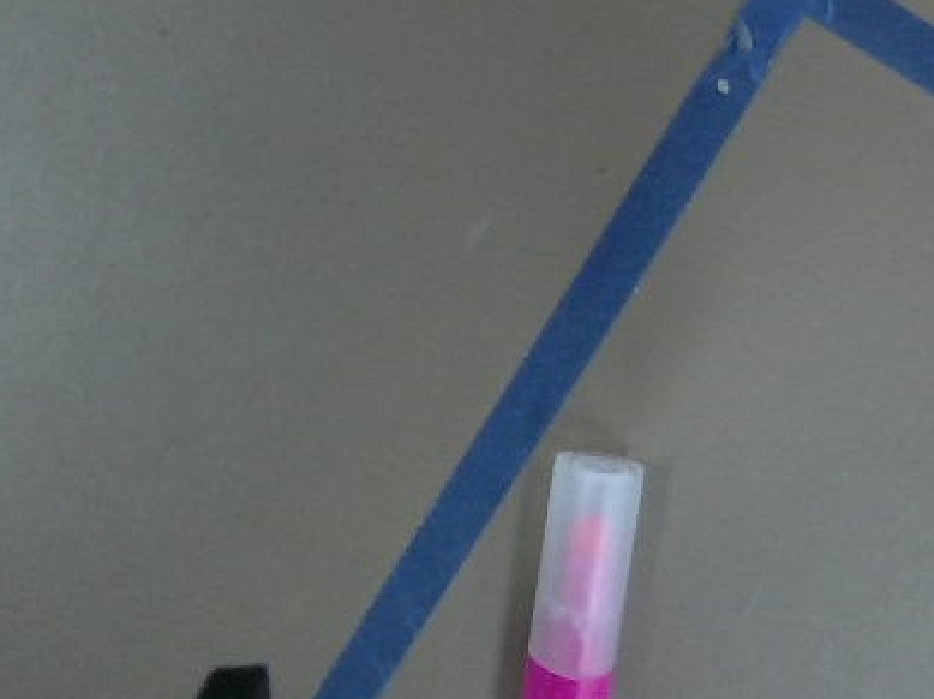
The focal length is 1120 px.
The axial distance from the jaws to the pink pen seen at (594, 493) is 3 cm.
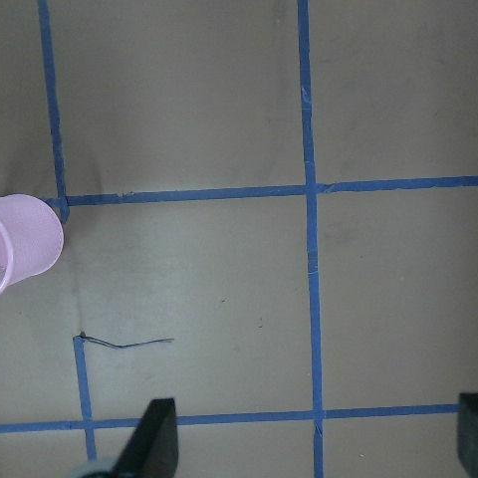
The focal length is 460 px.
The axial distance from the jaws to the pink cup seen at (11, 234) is 22 cm.
